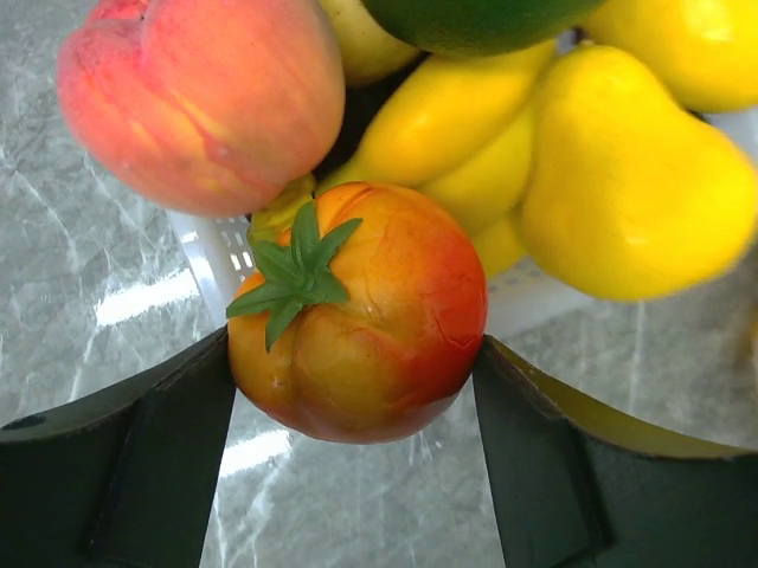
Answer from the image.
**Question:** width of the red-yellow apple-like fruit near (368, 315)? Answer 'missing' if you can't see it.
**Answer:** 2.3 inches

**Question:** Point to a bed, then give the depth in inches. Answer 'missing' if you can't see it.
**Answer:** missing

